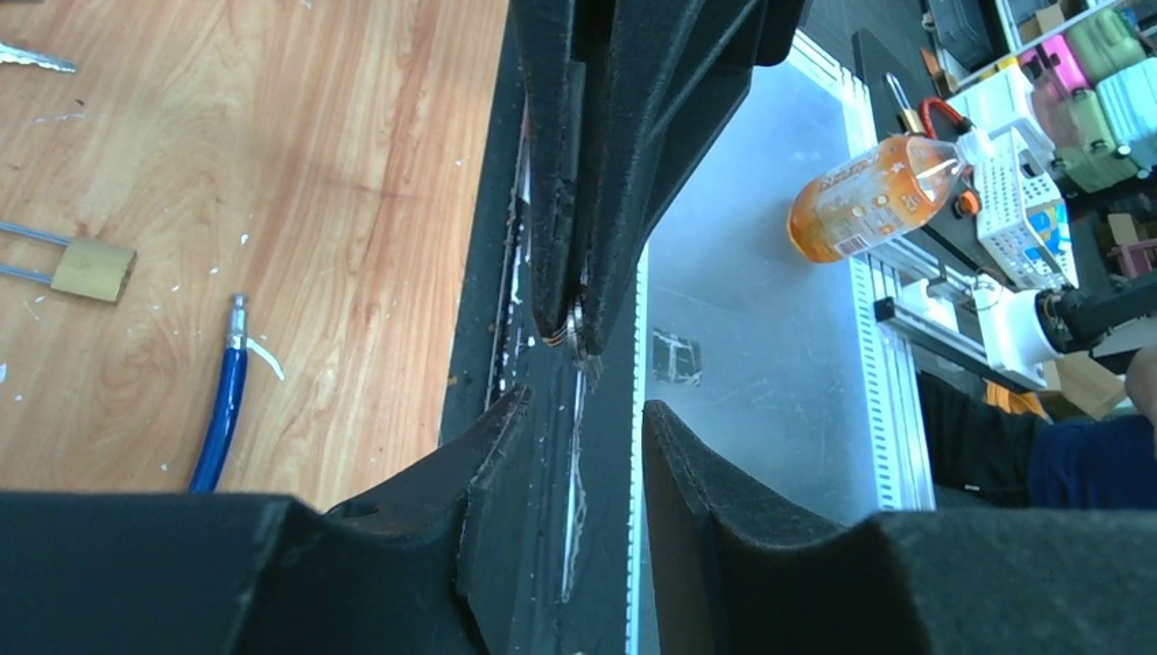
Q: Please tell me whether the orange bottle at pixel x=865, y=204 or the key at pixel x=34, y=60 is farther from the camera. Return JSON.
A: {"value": "orange bottle"}
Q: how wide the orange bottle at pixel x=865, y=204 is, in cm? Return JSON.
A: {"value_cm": 9.2}
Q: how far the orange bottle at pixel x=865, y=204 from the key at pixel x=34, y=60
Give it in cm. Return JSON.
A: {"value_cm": 65.1}
